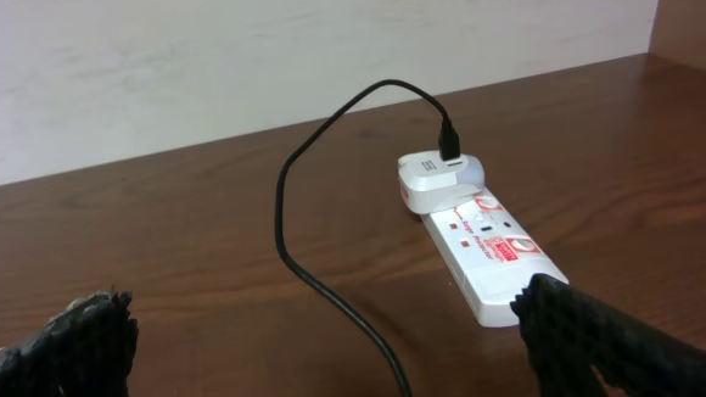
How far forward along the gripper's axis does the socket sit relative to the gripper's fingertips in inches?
about 6.9 inches

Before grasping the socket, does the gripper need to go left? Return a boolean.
false

